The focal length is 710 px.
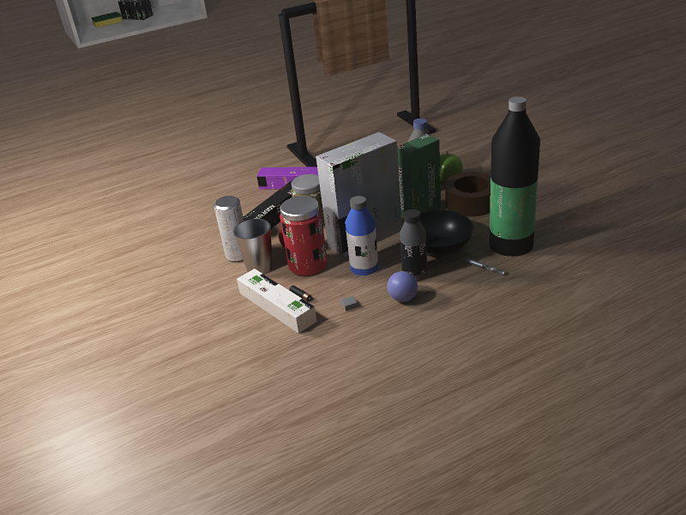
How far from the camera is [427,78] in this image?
2238mm

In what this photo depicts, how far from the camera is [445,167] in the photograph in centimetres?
163.9

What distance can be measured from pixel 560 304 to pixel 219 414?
0.629 meters

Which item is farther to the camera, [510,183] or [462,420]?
[510,183]

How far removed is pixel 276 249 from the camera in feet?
4.982

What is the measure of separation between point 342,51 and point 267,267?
627mm

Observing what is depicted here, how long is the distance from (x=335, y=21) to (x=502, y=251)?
70.7 cm

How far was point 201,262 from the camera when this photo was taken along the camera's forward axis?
4.940 ft

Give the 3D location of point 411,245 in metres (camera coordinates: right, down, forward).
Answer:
(0.127, -0.023, 1.328)

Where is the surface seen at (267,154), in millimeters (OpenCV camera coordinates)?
(-203, -274, 1900)

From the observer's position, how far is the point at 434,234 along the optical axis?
1495mm

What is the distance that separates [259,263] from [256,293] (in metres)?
0.100

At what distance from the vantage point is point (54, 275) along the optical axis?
4.980ft

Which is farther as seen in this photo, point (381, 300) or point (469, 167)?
point (469, 167)

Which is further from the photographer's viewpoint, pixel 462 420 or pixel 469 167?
pixel 469 167

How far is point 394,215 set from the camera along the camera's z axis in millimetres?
1495

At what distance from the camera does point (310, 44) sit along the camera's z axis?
103.61 inches

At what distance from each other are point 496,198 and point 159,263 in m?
0.716

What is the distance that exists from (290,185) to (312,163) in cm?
17.8

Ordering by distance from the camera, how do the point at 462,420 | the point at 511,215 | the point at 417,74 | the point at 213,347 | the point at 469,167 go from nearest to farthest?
the point at 462,420 < the point at 213,347 < the point at 511,215 < the point at 469,167 < the point at 417,74

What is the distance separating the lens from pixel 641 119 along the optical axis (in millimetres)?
1855

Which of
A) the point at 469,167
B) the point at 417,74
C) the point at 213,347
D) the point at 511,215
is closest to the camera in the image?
the point at 213,347

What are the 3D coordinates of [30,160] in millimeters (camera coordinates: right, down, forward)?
(-887, -274, 2018)
